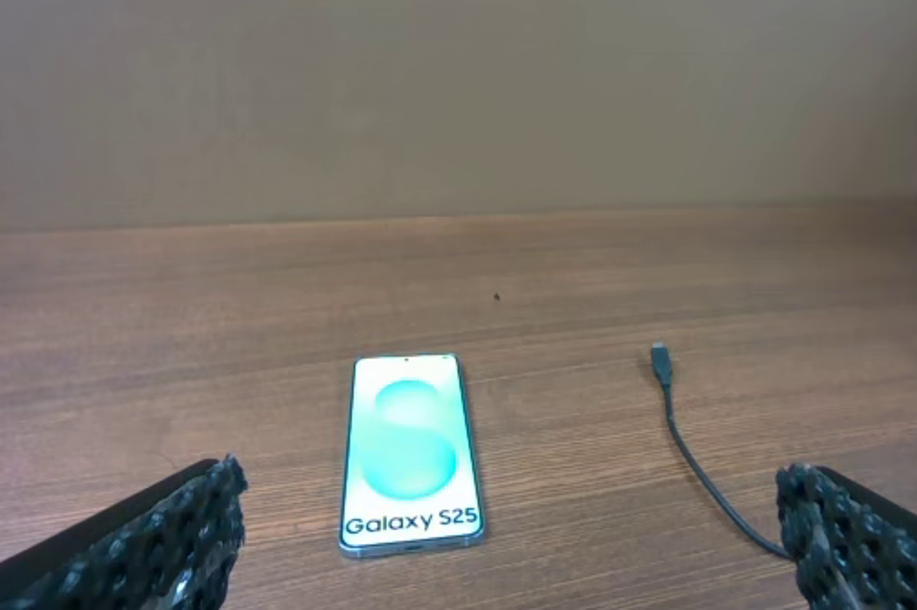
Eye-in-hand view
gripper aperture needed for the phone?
6.8 centimetres
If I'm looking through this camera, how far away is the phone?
29.2 centimetres
